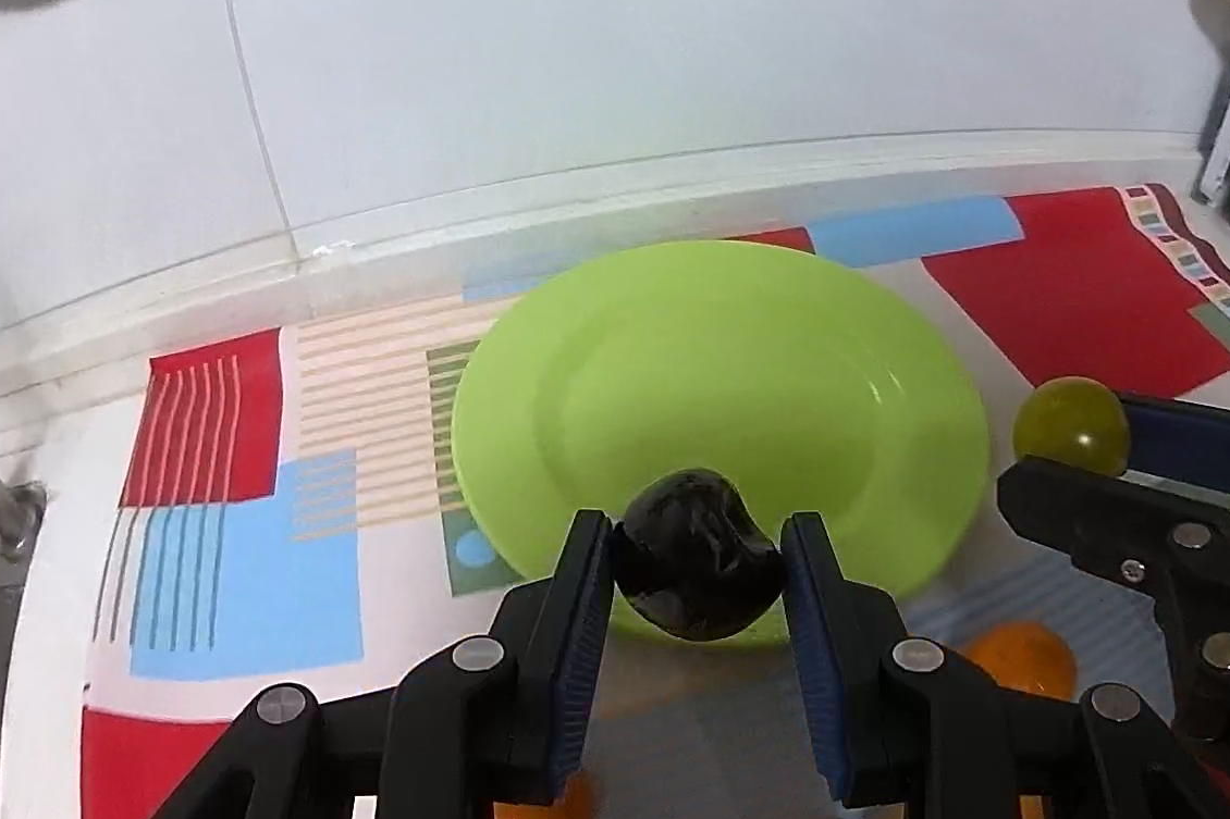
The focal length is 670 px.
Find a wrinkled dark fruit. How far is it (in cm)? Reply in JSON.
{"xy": [695, 567], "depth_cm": 10.5}
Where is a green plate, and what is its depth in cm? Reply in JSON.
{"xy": [767, 365], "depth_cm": 29.1}
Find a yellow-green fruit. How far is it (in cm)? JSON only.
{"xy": [1070, 420], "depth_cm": 11.9}
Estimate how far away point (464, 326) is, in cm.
30.3
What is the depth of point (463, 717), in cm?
6.7
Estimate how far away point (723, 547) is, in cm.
10.6
